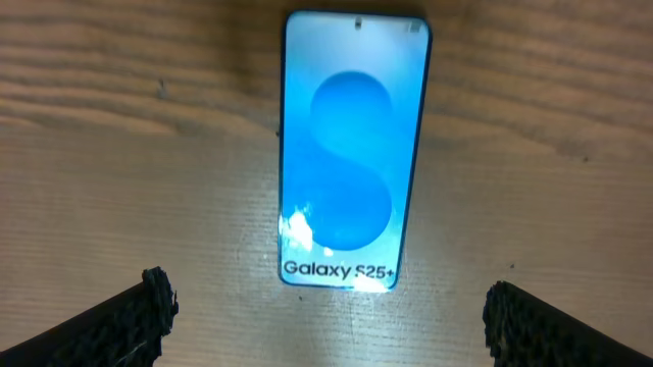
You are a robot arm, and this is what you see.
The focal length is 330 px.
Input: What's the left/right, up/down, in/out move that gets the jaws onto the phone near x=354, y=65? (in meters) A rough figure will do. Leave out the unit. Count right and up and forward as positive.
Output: (+0.01, +0.05, +0.11)
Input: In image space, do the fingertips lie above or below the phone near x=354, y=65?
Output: below
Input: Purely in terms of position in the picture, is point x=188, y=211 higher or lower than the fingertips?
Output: higher
